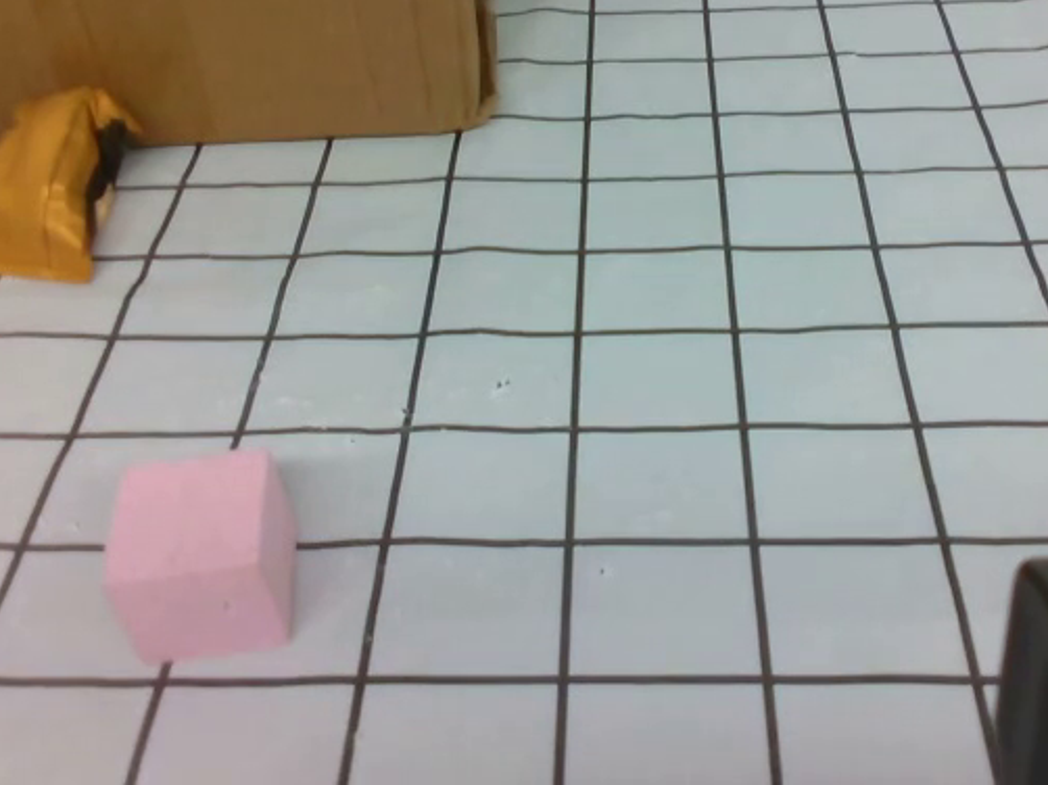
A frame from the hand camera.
Does the pink cube at pixel <203, 543> stay within the width that fits between gripper fingers opened to 13 centimetres? (Y/N) Answer: Y
Judging by the photo, is the pink cube at pixel <203, 543> more to the left or more to the right than the small yellow packet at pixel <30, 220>? Answer: right
In image coordinates, must the pink cube at pixel <203, 543> move up or down to reach the small yellow packet? Answer: up
